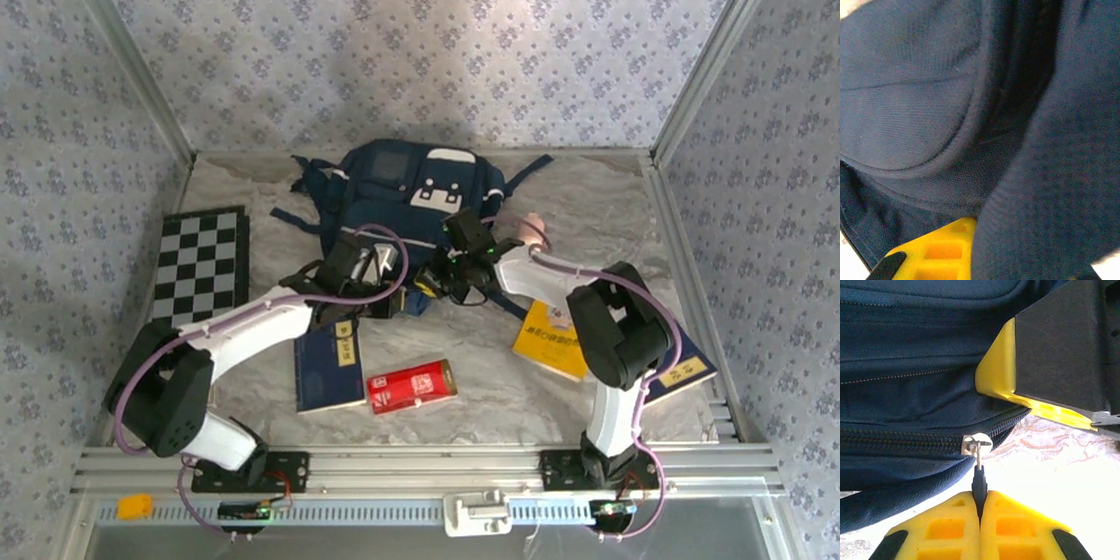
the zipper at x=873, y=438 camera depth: 0.09 m
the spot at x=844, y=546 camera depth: 0.14 m
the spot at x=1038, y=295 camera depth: 0.16 m
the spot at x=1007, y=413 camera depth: 0.13 m
